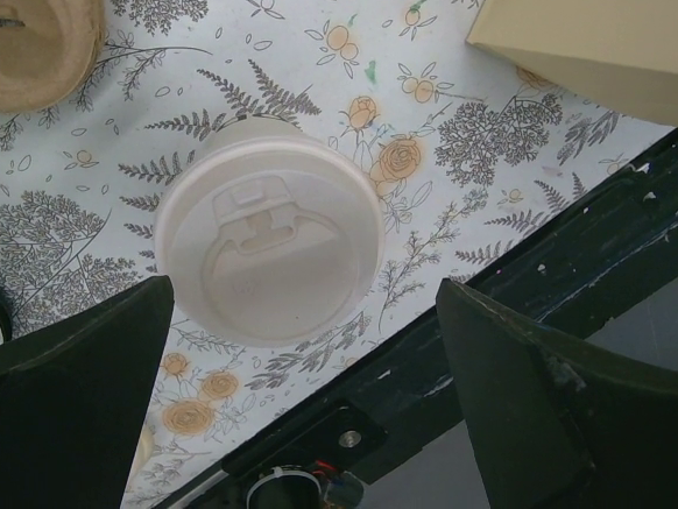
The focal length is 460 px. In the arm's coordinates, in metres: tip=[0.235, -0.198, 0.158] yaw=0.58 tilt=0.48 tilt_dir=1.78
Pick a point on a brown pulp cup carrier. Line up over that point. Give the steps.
Brown pulp cup carrier: at (23, 8)
Where the gripper would land: (294, 256)
Error right in the image ~ -0.106 m
Error up in the image ~ 0.084 m
Image right, in the arm's axes = (cos(yaw), sin(yaw)) = (cos(0.58), sin(0.58)) = (0.836, 0.548)
Image up, in the arm's axes = (-sin(yaw), cos(yaw)) = (-0.548, 0.836)
Move = error right * image right + error up * image up = -0.106 * (0.836, 0.548) + 0.084 * (-0.548, 0.836) = (-0.135, 0.012) m
Target = tip + move = (0.235, -0.198) + (-0.135, 0.012) = (0.100, -0.186) m
Length of the move = sqrt((-0.135)**2 + 0.012**2) = 0.136 m
Lined up before the move (within 0.02 m)? 0.136 >= 0.02, so no
